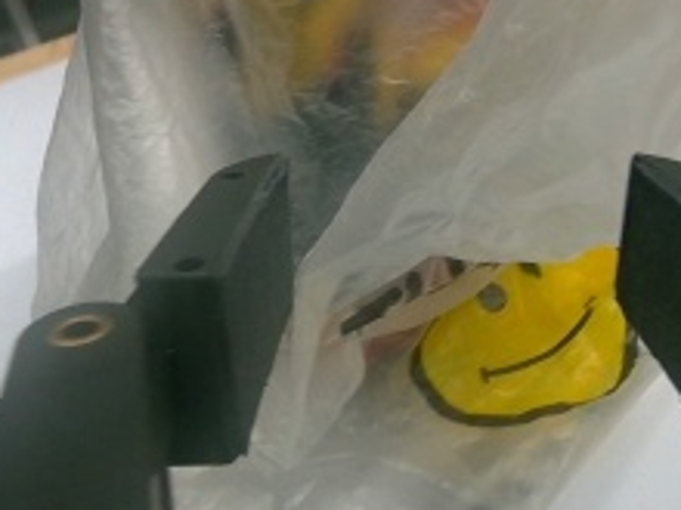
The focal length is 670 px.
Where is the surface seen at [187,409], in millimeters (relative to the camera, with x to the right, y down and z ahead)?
(-18, 18, 81)

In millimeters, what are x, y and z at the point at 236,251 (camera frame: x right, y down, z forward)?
(-12, 0, 83)

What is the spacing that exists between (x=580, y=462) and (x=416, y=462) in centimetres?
6.1

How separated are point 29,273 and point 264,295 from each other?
0.269 metres

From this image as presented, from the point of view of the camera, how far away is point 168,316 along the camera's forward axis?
79 mm

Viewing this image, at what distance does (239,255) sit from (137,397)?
23 mm

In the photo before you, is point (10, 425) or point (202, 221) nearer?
point (10, 425)

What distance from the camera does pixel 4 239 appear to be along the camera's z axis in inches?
13.61

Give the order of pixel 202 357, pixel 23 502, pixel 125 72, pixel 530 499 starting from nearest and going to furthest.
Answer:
pixel 23 502
pixel 202 357
pixel 125 72
pixel 530 499

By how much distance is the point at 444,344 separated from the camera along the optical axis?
260mm

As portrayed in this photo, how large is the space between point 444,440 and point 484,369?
0.102 feet

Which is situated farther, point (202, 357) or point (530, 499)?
point (530, 499)

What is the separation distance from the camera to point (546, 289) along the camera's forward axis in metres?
0.261

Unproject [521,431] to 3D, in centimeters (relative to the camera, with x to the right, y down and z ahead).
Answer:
(6.8, 6.6, 24.7)

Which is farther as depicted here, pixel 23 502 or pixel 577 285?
pixel 577 285

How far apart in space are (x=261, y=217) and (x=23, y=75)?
16.59 inches

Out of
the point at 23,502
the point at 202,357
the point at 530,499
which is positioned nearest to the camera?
the point at 23,502

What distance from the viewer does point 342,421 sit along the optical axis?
0.252m

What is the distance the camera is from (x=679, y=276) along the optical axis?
0.085 m

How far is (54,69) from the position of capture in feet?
1.483

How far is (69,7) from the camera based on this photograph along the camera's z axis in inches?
69.53

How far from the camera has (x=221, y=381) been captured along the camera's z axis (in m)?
0.080

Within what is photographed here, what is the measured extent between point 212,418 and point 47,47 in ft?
1.588
